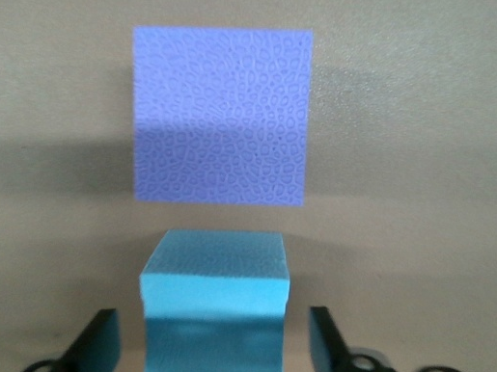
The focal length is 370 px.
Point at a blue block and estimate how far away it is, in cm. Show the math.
Pixel: (213, 276)
Edges: (145, 322), (284, 322)
Apparent span = 284 - 145 = 139 px
True span ~ 5.2 cm
Depth = focal length * true span / apparent span = 370 * 5.2 / 139 = 13.8 cm
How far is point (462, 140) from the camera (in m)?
0.18
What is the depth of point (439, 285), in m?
0.19
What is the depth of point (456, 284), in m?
0.19
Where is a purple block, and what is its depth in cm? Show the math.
Pixel: (222, 116)
Edges: (218, 203), (223, 28)
Apparent span = sqrt((223 - 218)**2 + (203 - 28)**2) = 175 px
True span ~ 5.5 cm
Depth = focal length * true span / apparent span = 370 * 5.5 / 175 = 11.6 cm
